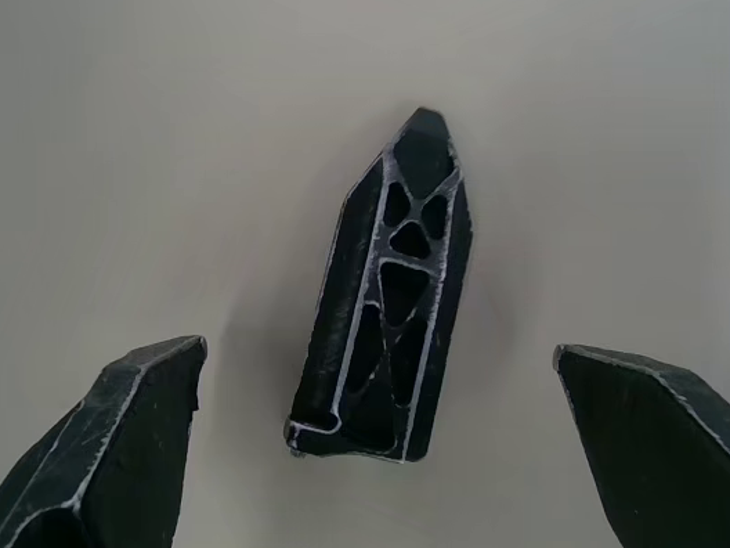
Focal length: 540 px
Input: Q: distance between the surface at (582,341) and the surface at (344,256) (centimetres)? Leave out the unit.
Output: 5.1
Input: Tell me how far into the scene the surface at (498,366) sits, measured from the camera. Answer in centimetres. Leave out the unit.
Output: 10.8
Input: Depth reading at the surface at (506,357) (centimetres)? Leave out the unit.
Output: 10.8
